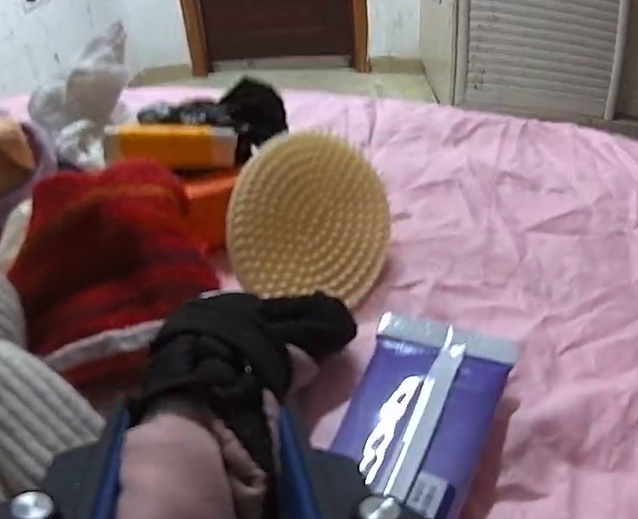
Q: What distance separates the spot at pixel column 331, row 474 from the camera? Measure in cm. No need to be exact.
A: 9 centimeters
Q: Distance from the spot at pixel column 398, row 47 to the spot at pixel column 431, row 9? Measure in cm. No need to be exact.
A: 41 centimeters
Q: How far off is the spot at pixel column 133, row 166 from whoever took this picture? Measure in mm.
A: 166 millimeters
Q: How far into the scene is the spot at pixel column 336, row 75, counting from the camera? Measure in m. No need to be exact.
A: 2.42 meters
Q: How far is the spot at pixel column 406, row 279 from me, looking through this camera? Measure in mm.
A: 191 millimeters
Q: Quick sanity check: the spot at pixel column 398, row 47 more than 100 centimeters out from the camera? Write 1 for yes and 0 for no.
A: 1
